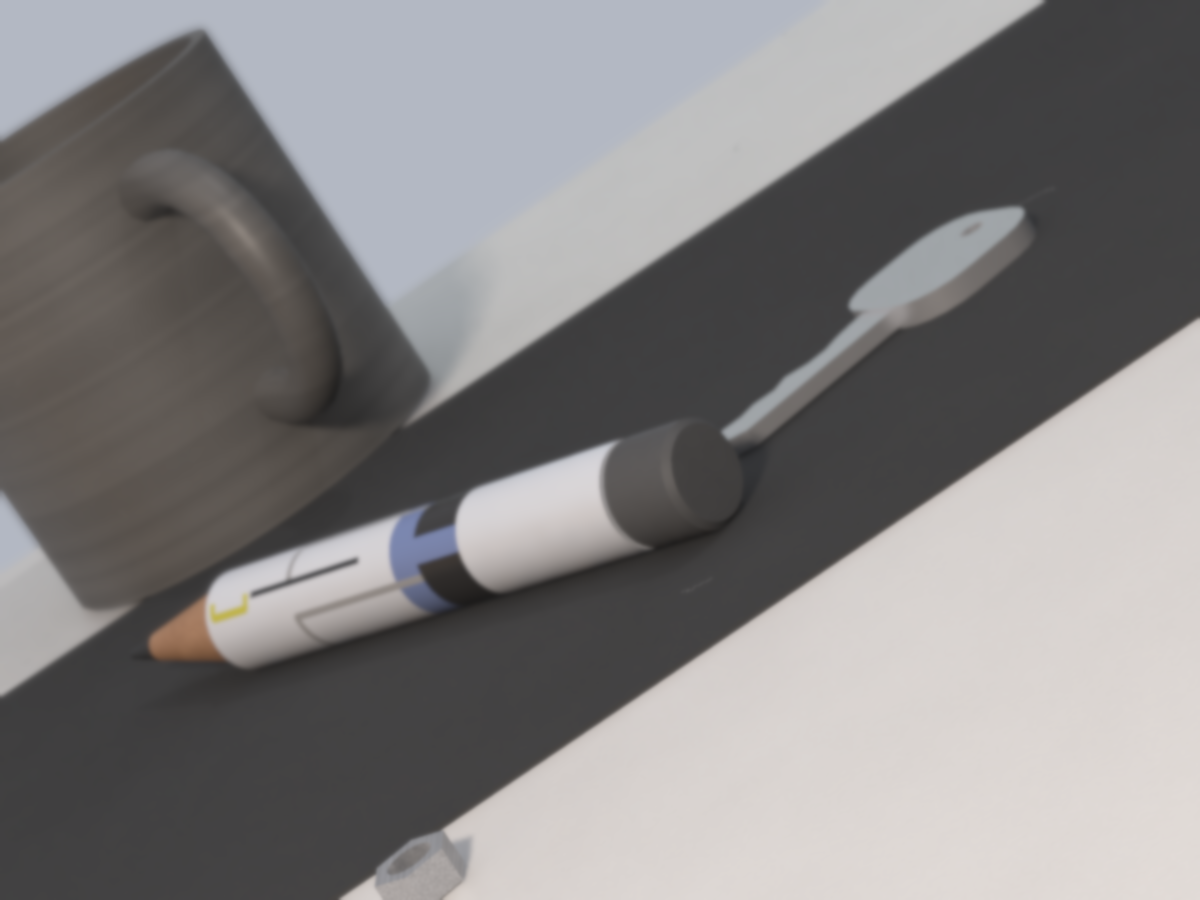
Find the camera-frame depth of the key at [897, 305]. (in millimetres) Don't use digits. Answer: five hundred ten millimetres
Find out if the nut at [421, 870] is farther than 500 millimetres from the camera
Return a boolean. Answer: false
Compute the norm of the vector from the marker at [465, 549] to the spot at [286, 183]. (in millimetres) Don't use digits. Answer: one hundred sixty millimetres
